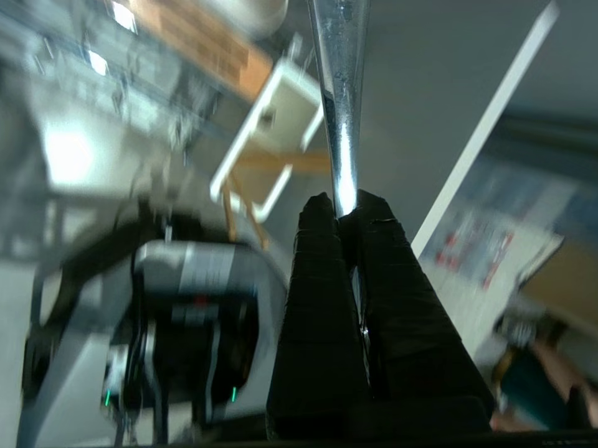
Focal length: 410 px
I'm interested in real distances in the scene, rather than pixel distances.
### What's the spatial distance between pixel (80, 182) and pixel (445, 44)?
Roughly 76.3 cm in a straight line.

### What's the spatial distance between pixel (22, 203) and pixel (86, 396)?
Roughly 41.1 cm in a straight line.

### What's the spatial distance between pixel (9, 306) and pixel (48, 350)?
Roughly 20.3 cm in a straight line.

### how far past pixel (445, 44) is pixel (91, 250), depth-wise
Pixel (91, 250) is 42.4 cm farther back.

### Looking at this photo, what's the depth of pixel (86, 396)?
Maybe 83.2 cm.

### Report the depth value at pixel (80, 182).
I'd say 85.4 cm.

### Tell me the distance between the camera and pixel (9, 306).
About 90.9 cm from the camera.

